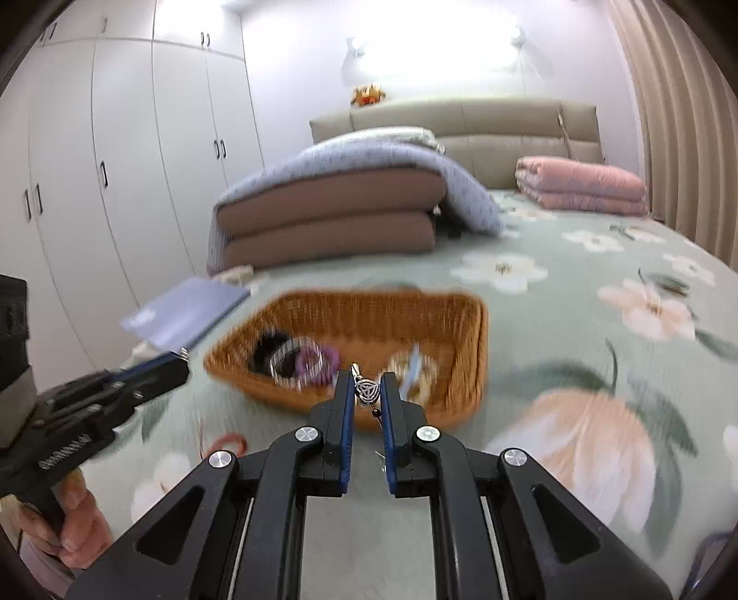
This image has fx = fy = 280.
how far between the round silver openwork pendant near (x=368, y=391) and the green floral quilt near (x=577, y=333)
Approximately 32.7 cm.
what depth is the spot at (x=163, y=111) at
Approximately 94.4 cm.
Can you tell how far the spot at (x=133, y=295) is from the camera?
Approximately 96.8 cm.
